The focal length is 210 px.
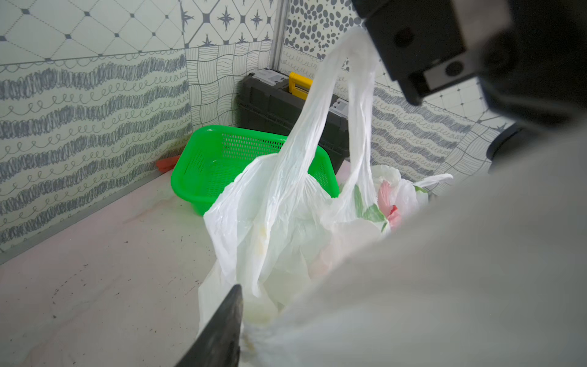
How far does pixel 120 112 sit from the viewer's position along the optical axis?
1.387 feet

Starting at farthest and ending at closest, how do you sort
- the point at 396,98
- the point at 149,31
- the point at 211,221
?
the point at 396,98
the point at 149,31
the point at 211,221

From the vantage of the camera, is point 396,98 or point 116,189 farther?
point 396,98

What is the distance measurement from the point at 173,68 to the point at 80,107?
193mm

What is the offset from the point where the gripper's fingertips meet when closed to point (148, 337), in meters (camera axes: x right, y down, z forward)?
(-0.216, 0.178, 0.220)

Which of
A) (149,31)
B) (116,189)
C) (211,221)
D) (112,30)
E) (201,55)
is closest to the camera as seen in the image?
(211,221)

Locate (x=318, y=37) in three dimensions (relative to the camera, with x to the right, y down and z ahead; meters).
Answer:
(0.100, -0.448, 0.701)

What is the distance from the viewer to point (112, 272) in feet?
1.197

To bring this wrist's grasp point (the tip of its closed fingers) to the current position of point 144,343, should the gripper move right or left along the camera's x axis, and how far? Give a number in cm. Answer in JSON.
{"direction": "left", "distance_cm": 21.8}

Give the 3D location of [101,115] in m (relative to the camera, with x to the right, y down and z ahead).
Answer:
(-0.361, -0.114, 0.397)

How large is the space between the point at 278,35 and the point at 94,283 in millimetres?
819

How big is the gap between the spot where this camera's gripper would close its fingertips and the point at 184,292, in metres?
0.360

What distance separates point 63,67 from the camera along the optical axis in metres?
0.324

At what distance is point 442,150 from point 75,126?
0.937 metres

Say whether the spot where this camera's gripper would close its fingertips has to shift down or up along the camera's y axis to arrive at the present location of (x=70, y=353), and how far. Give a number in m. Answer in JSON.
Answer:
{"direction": "down", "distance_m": 0.178}

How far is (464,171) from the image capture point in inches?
26.39

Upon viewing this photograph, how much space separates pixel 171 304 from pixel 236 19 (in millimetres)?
661

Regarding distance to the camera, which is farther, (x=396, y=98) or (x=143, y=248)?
(x=396, y=98)

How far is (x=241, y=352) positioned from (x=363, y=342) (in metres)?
0.052

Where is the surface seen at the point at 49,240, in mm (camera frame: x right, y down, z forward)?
(-439, 107, 378)

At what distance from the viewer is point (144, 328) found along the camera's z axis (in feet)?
1.058

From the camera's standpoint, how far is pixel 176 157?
0.561 metres

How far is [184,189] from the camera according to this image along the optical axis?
1.381 feet

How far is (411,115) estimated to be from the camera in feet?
2.200

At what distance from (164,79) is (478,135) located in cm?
86.2

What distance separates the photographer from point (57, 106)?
338 mm

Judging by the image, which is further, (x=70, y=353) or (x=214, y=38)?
(x=214, y=38)
